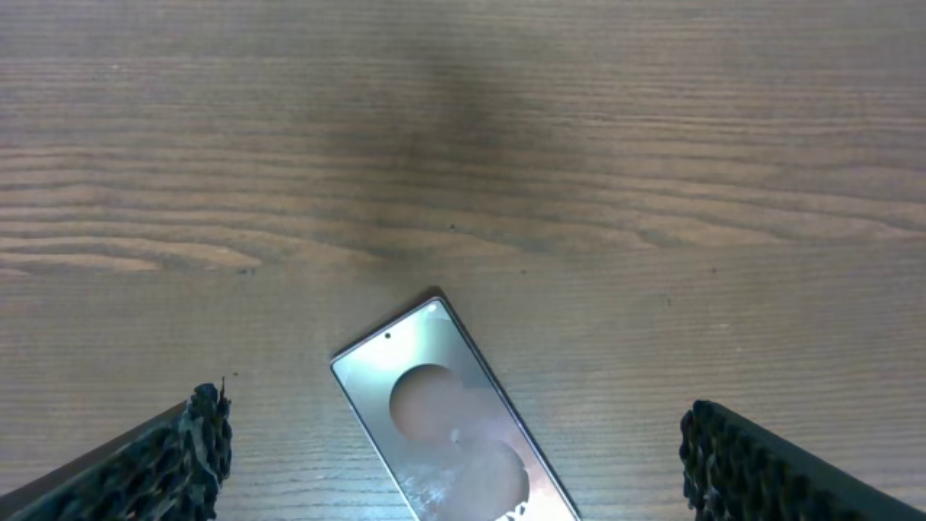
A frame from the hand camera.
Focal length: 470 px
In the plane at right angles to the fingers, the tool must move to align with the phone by 8 mm to the left and 138 mm down.
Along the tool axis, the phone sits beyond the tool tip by 125 mm.
